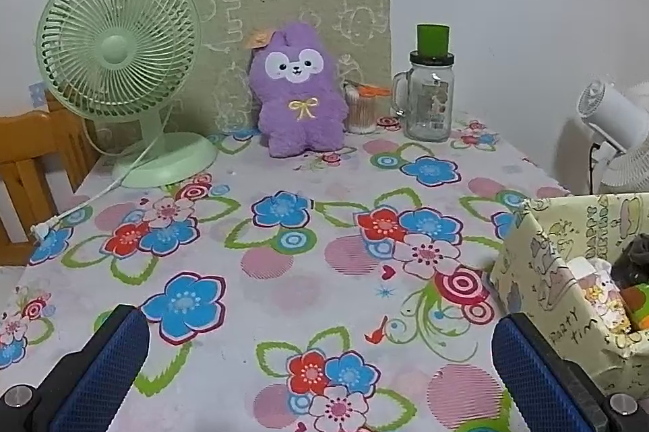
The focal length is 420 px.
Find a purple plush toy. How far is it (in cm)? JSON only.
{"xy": [292, 74], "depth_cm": 61.1}
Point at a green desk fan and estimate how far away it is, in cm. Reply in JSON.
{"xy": [120, 29], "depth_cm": 42.2}
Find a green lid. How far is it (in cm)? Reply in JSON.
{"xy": [431, 35], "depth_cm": 58.3}
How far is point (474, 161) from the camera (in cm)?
58.4
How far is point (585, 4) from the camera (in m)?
0.712
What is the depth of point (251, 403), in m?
0.268
